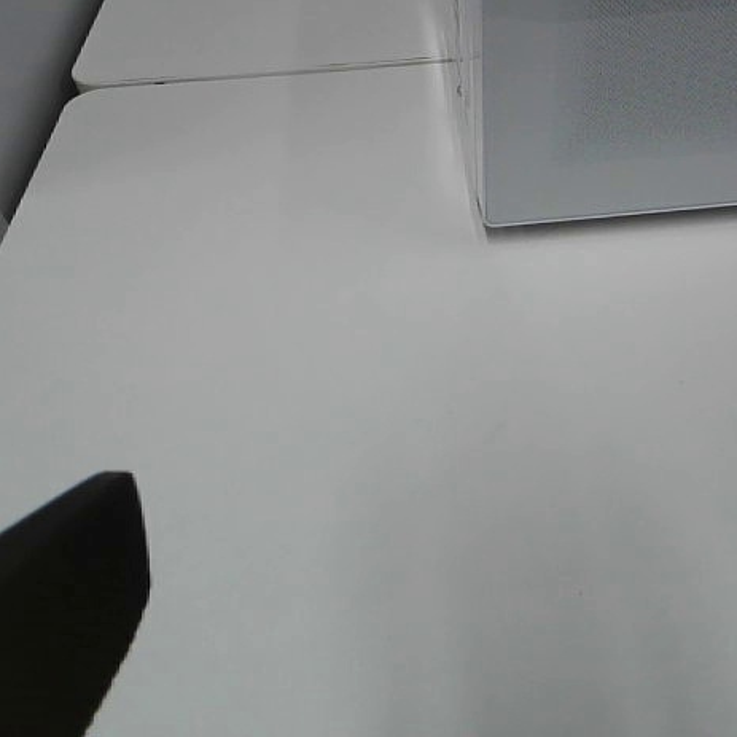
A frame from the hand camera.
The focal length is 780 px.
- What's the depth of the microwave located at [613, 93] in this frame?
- 448 mm
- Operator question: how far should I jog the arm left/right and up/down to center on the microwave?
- 96 mm to the right and 34 mm up
